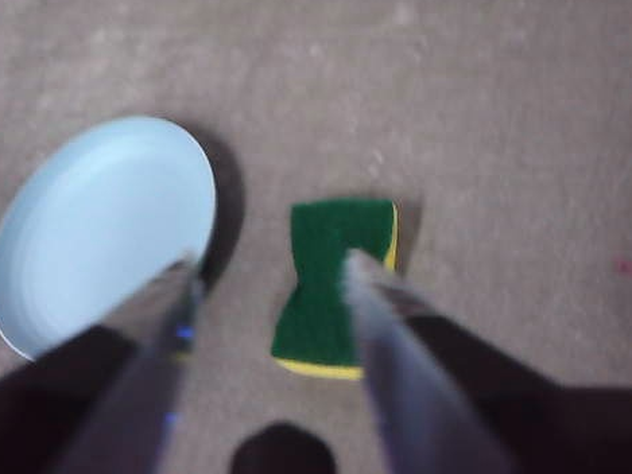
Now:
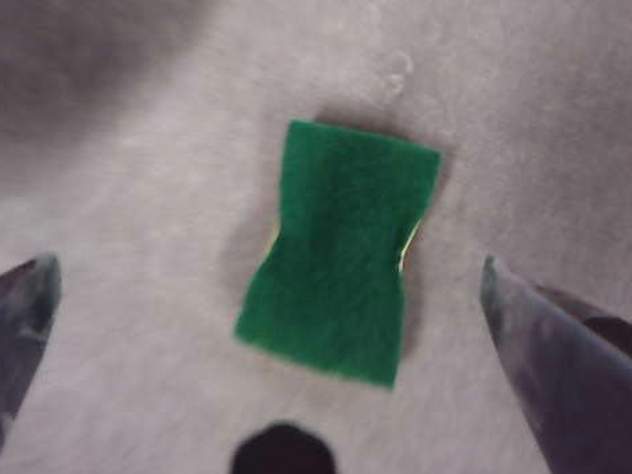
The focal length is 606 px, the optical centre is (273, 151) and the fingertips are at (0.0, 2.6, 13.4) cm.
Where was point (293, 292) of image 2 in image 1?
[306, 317]
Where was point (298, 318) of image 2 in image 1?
[311, 333]
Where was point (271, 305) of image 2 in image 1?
[293, 329]
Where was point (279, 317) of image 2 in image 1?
[298, 336]
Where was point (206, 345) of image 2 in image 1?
[265, 380]
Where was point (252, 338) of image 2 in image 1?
[282, 355]
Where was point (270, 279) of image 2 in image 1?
[291, 313]
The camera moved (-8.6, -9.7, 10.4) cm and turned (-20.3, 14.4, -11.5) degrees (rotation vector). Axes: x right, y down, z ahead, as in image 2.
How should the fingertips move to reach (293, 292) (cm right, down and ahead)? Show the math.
Same point in image 1: (306, 317)
Lens distortion: small
With the camera's turn undone = (306, 317) rotated by (20.3, -14.4, 11.5) degrees = (141, 87)
Disparity in y = 87 − 292 = -205 px
Pixels from centre = 87 − 151 = -64 px
Depth = (focal length × move down − pixels from centre × move ahead) / disparity = (606 × (-9.7) − (-64) × 10.4) / (-205) = (-5878.2 − (-665.6)) / (-205) = -5212.6 / (-205) = 25.4 cm
Right of the camera = (x − centre x) × depth / focal length = (293 − 273) × 25.4 / 606 = 0.8 cm
Down from the camera = (y − centre y) × depth / focal length = (292 − 151) × 25.4 / 606 = 5.9 cm
From the fingertips = (right, down, depth) − fingertips = (0.8, 5.9, 25.4) − (0.0, 2.6, 13.4) = (0.8, 3.3, 12.0) cm
Between the fingers? no
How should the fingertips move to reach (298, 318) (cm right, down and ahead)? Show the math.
Same point in image 1: (311, 333)
Lens distortion: small
With the camera's turn undone = (311, 333) rotated by (20.3, -14.4, 11.5) degrees = (143, 103)
Disparity in y = 103 − 318 = -215 px
Pixels from centre = 103 − 151 = -48 px
Depth = (focal length × move down − pixels from centre × move ahead) / disparity = (606 × (-9.7) − (-48) × 10.4) / (-215) = (-5878.2 − (-499.2)) / (-215) = -5379 / (-215) = 25.0 cm
Right of the camera = (x − centre x) × depth / focal length = (298 − 273) × 25.0 / 606 = 1.0 cm
Down from the camera = (y − centre y) × depth / focal length = (318 − 151) × 25.0 / 606 = 6.9 cm
From the fingertips = (right, down, depth) − fingertips = (1.0, 6.9, 25.0) − (0.0, 2.6, 13.4) = (1.0, 4.3, 11.6) cm
Between the fingers? no
